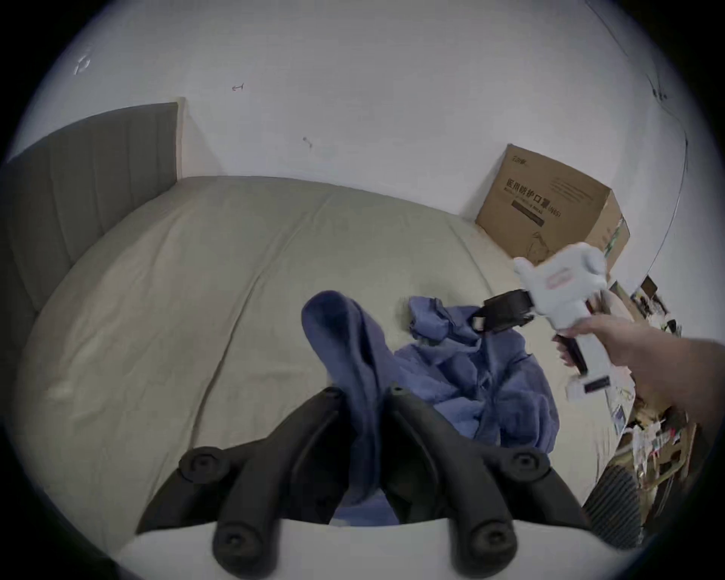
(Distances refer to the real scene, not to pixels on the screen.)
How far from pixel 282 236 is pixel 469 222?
94.3cm

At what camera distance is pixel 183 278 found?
0.27 metres

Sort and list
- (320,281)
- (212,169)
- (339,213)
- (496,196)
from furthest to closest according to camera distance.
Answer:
(496,196) → (212,169) → (339,213) → (320,281)

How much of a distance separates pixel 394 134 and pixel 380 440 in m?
0.98

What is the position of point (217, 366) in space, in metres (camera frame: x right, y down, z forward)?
(-0.167, 0.087, 0.200)

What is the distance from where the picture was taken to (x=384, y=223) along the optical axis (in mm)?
620

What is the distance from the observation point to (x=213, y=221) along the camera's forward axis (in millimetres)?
418

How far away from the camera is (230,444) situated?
14.6cm

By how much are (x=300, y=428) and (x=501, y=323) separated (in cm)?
31.2

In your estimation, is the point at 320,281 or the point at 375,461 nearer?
the point at 375,461

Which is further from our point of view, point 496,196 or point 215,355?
point 496,196

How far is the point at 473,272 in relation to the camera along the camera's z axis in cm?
53.9

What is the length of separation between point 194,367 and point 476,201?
1.28 meters

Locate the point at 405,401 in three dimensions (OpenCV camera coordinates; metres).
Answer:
(0.019, 0.049, 0.087)

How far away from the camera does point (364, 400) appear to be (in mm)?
93

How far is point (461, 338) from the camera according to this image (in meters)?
0.31

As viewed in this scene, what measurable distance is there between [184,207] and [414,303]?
0.66 metres

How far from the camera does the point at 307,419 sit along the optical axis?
0.241 ft

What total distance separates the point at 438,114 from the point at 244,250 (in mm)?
928

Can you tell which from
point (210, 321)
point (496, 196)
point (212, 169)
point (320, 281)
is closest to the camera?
point (210, 321)

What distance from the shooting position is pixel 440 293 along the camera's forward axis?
1.370 feet

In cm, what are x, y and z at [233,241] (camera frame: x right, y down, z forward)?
(-26.2, -10.1, 37.8)
